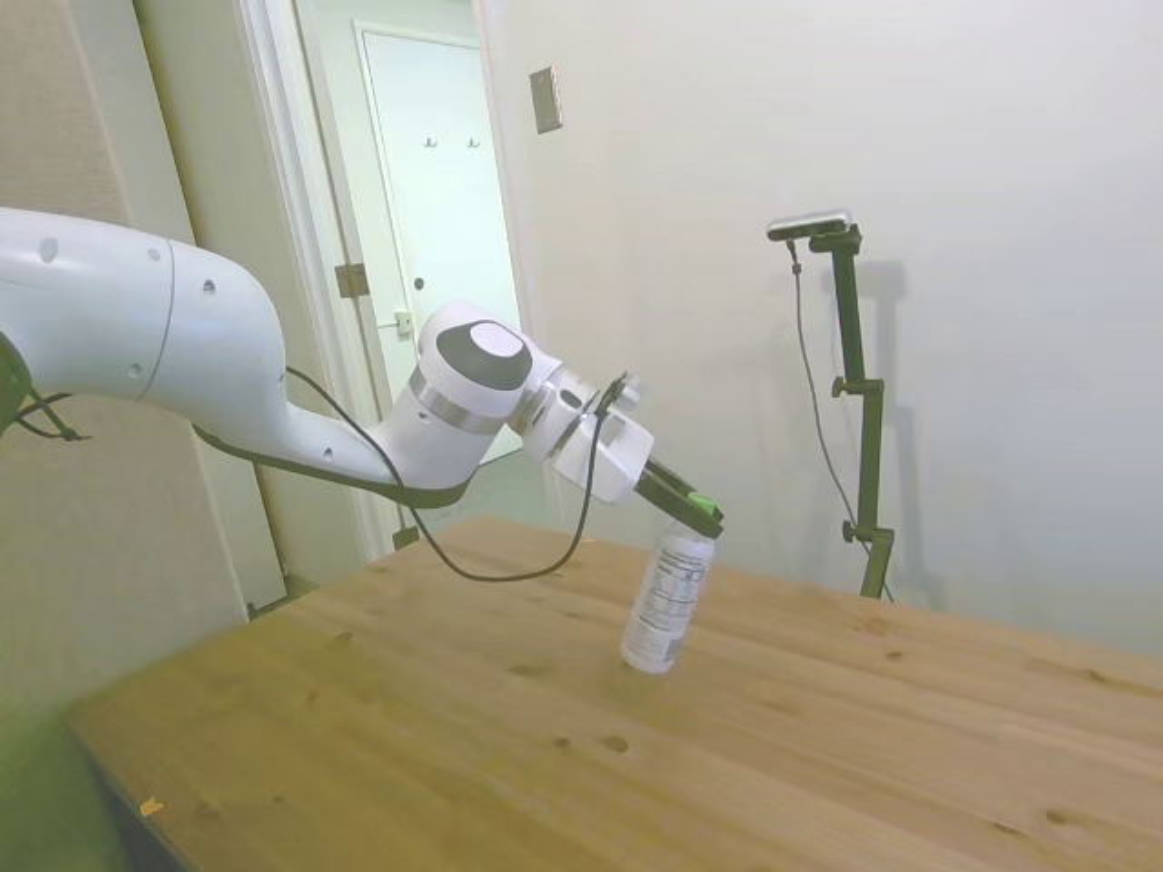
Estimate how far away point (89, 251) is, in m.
0.415
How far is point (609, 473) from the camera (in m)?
0.634
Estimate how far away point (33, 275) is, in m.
0.395
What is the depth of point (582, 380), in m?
0.717
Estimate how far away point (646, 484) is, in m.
0.698
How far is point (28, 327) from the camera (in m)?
0.396
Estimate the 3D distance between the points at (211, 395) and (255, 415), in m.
0.040
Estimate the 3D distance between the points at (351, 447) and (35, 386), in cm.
23.5
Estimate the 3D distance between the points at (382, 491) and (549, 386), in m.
0.185
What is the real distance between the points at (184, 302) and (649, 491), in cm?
42.7
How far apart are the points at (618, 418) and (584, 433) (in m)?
0.166
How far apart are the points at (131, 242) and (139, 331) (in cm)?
5.7
